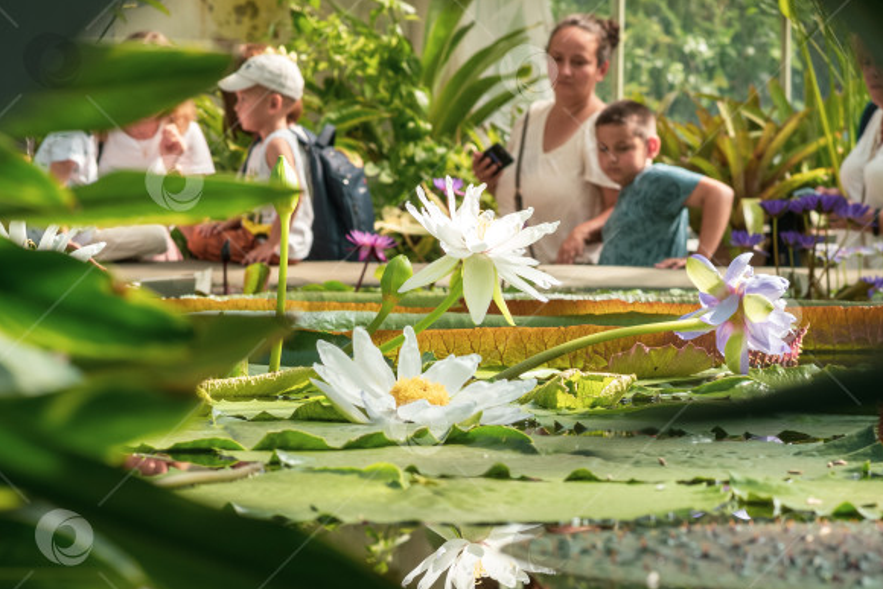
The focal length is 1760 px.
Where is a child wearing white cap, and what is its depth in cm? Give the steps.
Pixel: (276, 142)
Edges: (250, 262), (276, 54)
Span in pixels = sqrt((276 - 250)^2 + (262 - 54)^2) = 210 px
Real span: about 58.6 cm
Distance from the camera = focal length * real span / span in pixels = 1760 * 58.6 / 210 = 491.1 cm
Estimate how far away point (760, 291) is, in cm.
261.9
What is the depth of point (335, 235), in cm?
532.3
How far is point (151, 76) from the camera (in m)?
1.982
